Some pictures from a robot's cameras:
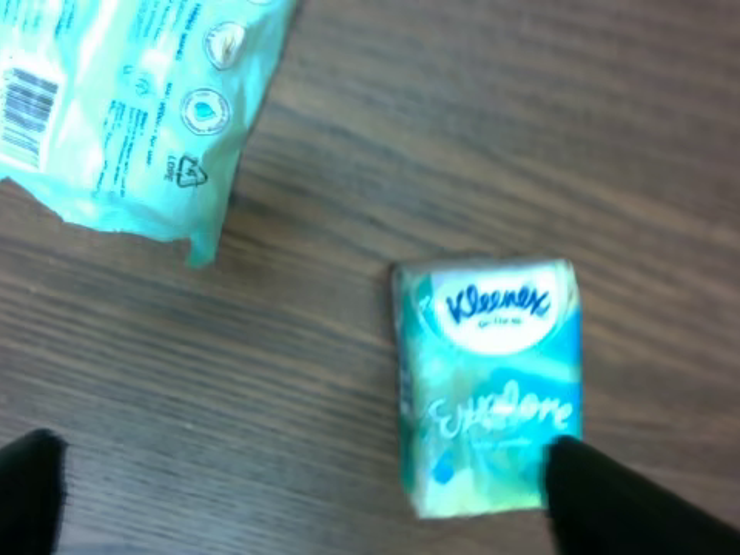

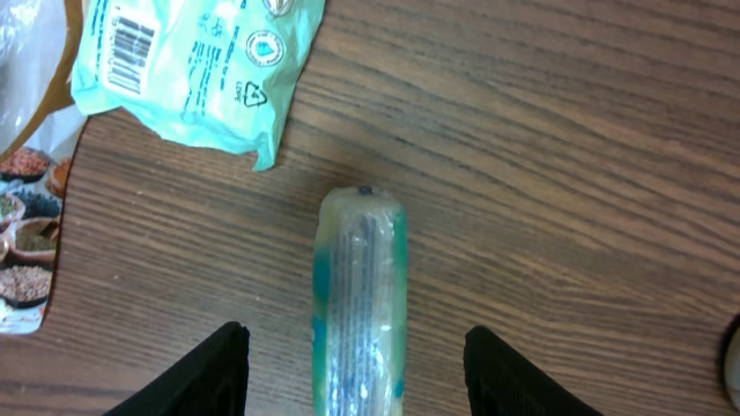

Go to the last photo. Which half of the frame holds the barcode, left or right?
left
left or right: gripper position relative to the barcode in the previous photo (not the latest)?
right
